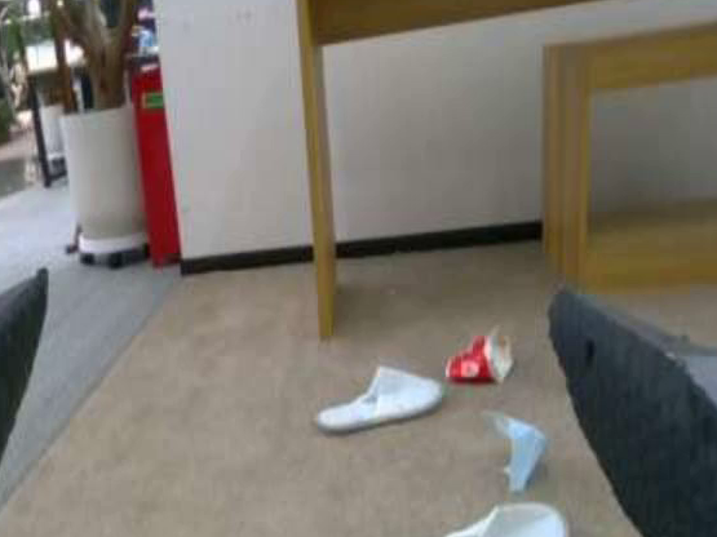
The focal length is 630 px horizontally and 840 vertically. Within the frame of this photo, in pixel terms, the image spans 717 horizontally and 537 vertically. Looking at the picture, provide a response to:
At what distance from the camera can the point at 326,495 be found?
1.01 meters

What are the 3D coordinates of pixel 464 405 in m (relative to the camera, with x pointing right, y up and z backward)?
(0.197, -0.196, -1.228)

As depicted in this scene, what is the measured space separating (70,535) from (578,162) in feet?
4.46

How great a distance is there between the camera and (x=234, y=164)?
2118 mm

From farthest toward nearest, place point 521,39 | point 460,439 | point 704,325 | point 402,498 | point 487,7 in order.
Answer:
point 521,39 → point 487,7 → point 704,325 → point 460,439 → point 402,498

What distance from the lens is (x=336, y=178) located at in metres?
2.12

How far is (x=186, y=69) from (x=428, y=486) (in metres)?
1.48

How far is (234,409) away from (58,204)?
302.4 cm

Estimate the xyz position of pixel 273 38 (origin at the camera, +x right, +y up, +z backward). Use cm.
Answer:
(-27.8, 56.1, -205.7)

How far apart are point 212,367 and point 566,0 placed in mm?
1171

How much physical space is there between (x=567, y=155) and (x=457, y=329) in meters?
0.52

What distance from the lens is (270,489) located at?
3.389 feet

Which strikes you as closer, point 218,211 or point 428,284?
point 428,284

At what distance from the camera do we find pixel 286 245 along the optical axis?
7.066 feet

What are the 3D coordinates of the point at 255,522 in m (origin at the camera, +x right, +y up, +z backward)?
(-0.160, -0.298, -0.961)

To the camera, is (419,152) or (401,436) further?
(419,152)

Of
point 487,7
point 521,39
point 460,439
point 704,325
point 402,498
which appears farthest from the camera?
point 521,39

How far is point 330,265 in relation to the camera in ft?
5.38

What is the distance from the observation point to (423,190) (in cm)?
211.6

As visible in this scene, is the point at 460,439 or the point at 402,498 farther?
the point at 460,439

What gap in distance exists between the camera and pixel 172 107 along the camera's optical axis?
2.10 metres

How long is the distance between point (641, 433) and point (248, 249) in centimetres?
209.6

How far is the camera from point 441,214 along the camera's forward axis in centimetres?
212.4
